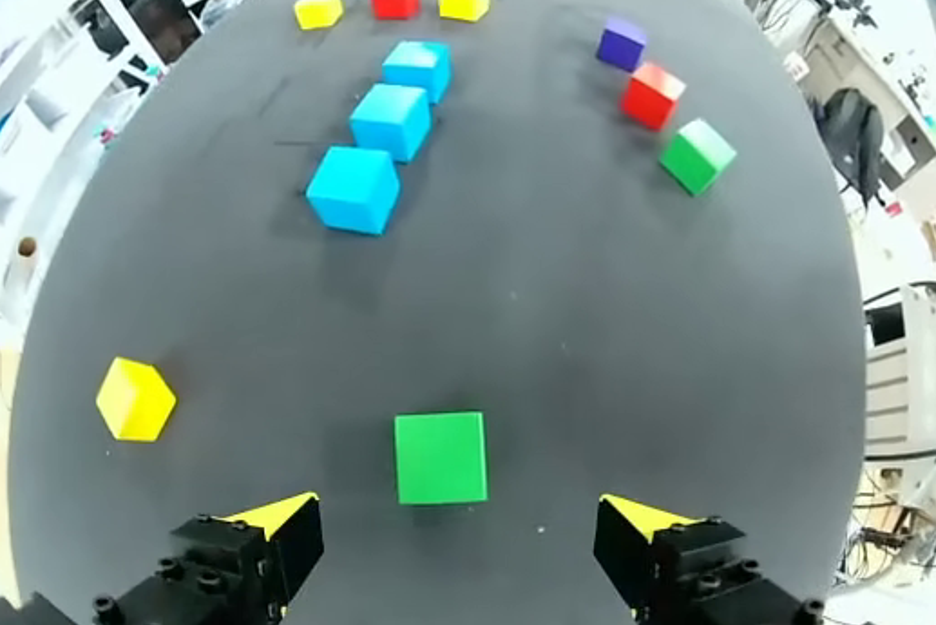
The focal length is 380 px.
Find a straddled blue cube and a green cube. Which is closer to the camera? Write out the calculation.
Straddled blue cube: at (353, 191), depth ≈ 14.5 cm
Green cube: at (442, 470), depth ≈ 12.2 cm
Depths: 12.2 < 14.5
Closer to the camera: green cube
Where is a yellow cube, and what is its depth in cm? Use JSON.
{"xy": [136, 399], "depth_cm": 13.2}
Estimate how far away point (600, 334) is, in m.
0.16
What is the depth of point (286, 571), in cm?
7.7
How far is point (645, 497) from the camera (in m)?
0.14
